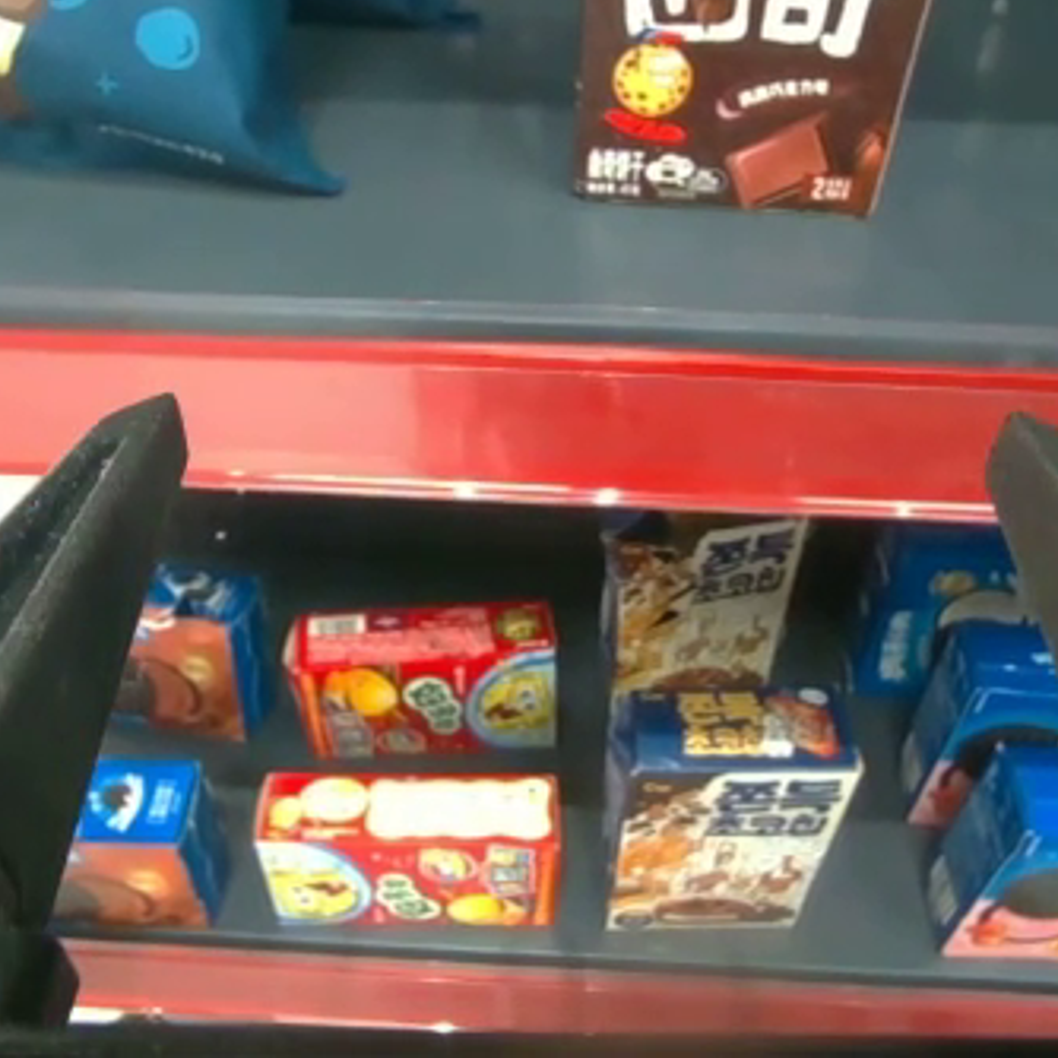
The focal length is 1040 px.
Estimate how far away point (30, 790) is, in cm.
8.5
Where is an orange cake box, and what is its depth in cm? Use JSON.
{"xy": [388, 850], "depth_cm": 52.5}
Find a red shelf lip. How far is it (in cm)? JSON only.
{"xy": [625, 426], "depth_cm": 27.6}
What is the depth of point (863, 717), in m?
0.673
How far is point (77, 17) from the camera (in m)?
0.283
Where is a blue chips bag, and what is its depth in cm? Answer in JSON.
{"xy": [64, 42], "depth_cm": 28.6}
